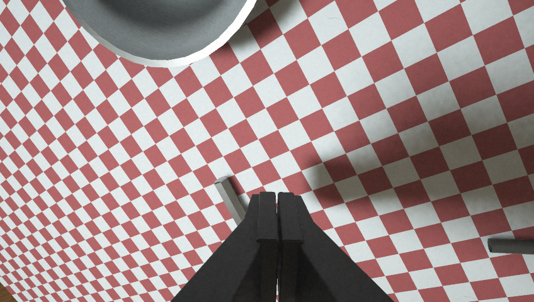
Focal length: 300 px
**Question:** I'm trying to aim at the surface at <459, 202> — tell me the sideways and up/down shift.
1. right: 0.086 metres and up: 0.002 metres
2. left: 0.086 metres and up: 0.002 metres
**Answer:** 1

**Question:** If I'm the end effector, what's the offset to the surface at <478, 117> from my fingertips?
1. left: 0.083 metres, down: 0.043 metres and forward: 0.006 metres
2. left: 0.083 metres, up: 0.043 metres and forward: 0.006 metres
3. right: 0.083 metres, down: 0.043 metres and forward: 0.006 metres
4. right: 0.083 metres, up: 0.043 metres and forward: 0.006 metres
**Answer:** 4

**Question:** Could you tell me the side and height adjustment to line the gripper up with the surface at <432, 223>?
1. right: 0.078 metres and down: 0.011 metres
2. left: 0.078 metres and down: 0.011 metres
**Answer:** 1

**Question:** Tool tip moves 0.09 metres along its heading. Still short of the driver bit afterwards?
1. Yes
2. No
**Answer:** 2

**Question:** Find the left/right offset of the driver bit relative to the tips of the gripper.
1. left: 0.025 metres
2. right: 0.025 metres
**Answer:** 1

